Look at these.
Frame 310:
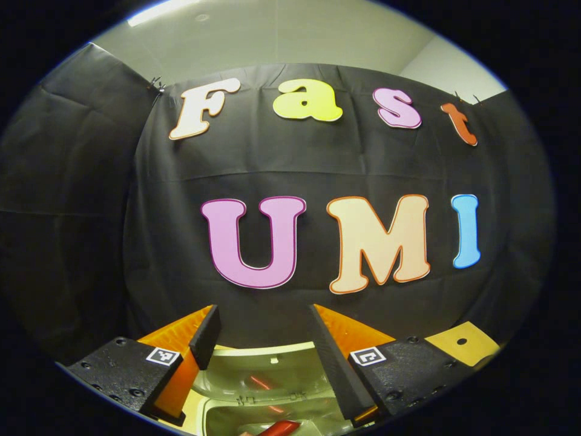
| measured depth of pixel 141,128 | 51.1 centimeters. |
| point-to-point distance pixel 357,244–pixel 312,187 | 20.0 centimeters. |
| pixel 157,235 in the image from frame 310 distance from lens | 50.4 centimeters. |
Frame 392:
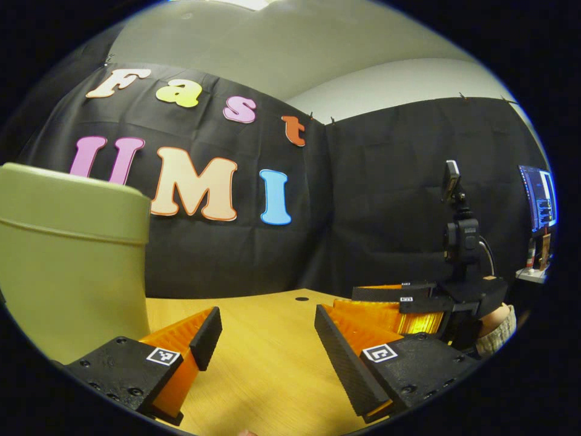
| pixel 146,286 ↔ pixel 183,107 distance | 80.8 centimeters. |
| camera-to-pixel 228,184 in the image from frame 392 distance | 71.2 centimeters. |
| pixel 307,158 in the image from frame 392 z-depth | 103.4 centimeters. |
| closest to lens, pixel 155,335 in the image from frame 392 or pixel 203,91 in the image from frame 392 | Pixel 155,335 in the image from frame 392. |
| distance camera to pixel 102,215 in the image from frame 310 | 39.9 centimeters. |
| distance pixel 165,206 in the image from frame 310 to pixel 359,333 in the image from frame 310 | 59.7 centimeters. |
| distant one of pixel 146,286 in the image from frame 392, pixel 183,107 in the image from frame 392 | Pixel 183,107 in the image from frame 392. |
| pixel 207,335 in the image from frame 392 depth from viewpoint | 9.6 centimeters. |
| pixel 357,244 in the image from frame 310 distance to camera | 47.0 centimeters. |
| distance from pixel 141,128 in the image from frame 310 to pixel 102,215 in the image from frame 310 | 41.5 centimeters. |
